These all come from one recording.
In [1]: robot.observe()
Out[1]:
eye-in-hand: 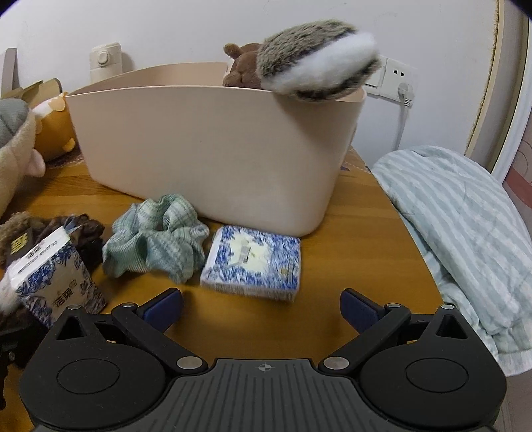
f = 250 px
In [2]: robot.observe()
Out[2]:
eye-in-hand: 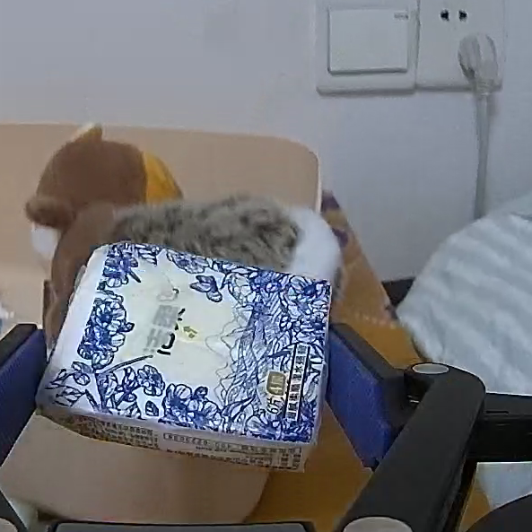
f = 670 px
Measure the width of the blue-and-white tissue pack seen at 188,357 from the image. 5.4 cm.
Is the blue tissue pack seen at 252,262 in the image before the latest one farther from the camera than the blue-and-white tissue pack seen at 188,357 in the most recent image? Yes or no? Yes.
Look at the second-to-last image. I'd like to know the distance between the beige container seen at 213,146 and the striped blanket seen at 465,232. 31.3 cm.
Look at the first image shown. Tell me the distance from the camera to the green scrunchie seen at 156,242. 13.5 cm.
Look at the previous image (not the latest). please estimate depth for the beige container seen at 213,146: 15.4 cm.
